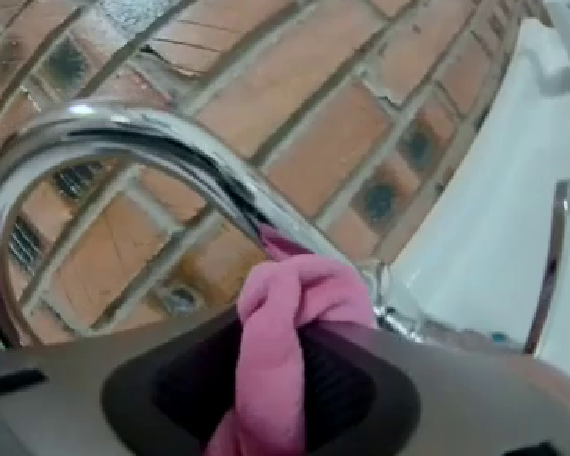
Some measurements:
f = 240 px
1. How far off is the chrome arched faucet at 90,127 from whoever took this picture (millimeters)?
Close to 59 millimeters.
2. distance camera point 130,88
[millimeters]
Roughly 122 millimeters.
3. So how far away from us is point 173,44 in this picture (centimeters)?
Point 173,44 sits about 12.1 centimeters away.
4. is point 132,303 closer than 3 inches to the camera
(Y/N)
N
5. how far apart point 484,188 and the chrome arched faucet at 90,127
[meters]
Estimated: 0.285 meters.
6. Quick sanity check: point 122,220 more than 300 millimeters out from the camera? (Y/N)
N
